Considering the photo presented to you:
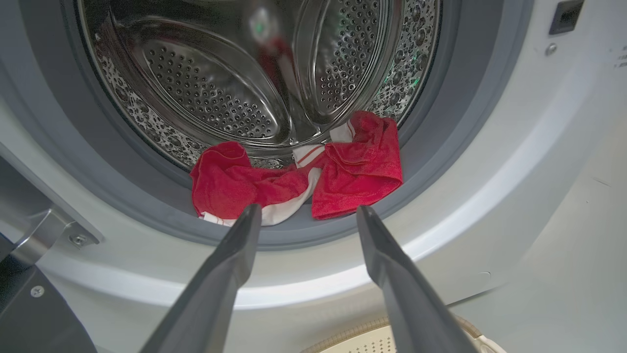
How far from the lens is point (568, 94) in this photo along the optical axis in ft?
0.55

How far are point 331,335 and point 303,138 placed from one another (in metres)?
0.33

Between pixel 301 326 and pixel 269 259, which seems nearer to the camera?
pixel 269 259

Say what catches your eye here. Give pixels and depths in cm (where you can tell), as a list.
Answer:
- grey rubber seal (455, 122): 17.7 cm
- perforated steel drum (221, 97)
- clothes (294, 181): 25.3 cm

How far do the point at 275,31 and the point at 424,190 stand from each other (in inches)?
12.04

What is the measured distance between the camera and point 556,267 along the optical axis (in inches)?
15.99

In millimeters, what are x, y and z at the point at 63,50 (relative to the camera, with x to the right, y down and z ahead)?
(-132, -66, 118)

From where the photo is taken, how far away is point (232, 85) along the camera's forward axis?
15.52 inches

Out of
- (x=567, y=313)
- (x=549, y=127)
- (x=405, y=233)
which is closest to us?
(x=549, y=127)

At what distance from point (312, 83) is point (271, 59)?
0.08 metres

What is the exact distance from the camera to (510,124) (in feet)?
0.61

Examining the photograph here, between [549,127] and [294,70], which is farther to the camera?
[294,70]

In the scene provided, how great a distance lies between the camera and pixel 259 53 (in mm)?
367

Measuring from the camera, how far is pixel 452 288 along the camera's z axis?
1.135 feet

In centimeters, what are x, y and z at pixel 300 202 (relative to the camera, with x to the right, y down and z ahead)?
(-1.1, 2.8, 23.0)

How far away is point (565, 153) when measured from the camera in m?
0.20

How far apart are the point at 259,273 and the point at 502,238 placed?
28.5cm

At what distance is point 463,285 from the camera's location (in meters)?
0.35
